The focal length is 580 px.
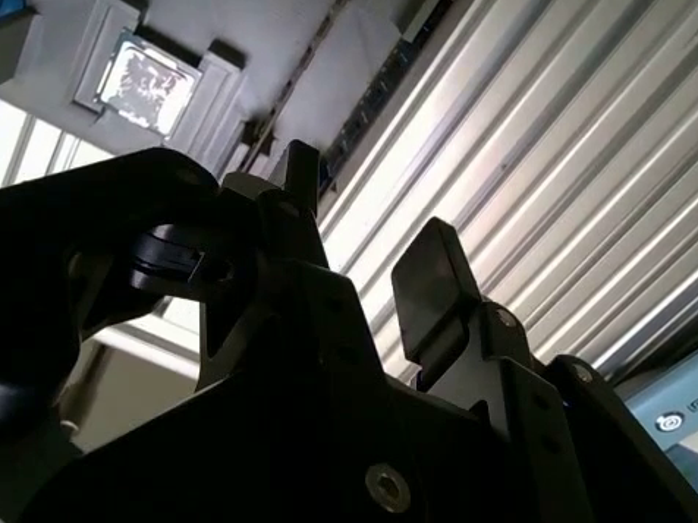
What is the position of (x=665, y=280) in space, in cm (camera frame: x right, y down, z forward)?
(18.5, 1.1, 34.2)

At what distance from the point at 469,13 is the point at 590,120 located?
0.273 feet

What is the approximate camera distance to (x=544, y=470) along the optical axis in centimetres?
7.9

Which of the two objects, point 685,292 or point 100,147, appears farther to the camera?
point 685,292

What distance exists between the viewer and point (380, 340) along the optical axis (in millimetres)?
356

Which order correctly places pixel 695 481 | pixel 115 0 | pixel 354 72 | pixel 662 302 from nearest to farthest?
pixel 115 0 < pixel 354 72 < pixel 662 302 < pixel 695 481

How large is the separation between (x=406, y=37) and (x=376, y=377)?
187mm

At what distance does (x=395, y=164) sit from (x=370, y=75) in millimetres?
50

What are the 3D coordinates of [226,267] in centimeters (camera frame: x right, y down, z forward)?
(-2.4, 0.1, 11.2)

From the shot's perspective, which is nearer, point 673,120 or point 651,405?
point 673,120

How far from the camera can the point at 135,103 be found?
0.25 metres

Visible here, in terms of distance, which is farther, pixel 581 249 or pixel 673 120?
pixel 581 249

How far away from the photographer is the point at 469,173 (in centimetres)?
29.8

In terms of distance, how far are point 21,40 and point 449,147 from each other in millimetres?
201

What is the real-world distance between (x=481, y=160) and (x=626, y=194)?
0.08 metres

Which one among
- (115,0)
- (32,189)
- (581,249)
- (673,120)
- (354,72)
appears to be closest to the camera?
(32,189)

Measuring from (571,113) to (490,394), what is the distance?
22.3 centimetres

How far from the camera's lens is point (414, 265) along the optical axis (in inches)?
6.11

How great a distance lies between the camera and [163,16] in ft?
0.80

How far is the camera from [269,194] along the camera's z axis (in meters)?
0.12

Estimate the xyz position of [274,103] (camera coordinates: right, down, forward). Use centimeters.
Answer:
(-3.5, -7.4, 26.7)

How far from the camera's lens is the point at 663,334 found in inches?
14.41

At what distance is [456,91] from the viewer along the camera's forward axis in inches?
10.79
